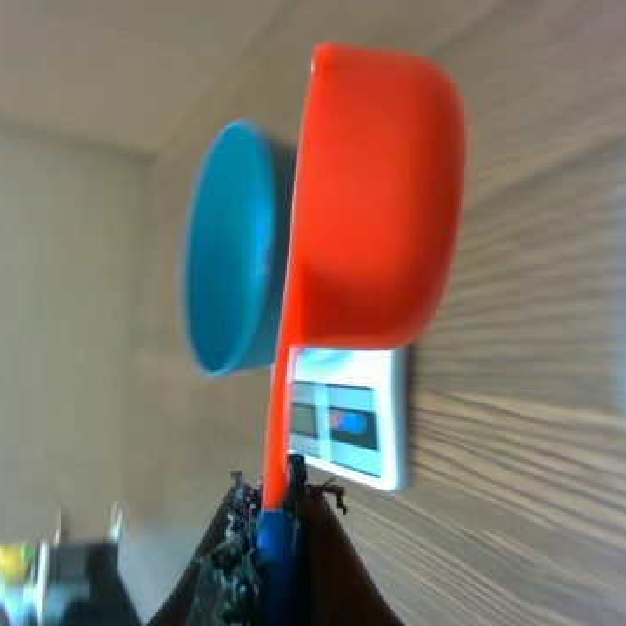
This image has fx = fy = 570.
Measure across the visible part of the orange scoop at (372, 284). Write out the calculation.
Actual size: about 2.8 cm
Opposite edges: (287, 275), (441, 292)
Size in pixels = sqrt((441 - 287)^2 + (292 - 275)^2) = 155 px
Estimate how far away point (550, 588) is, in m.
0.251
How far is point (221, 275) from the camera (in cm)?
45.2
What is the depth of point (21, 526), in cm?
103.2
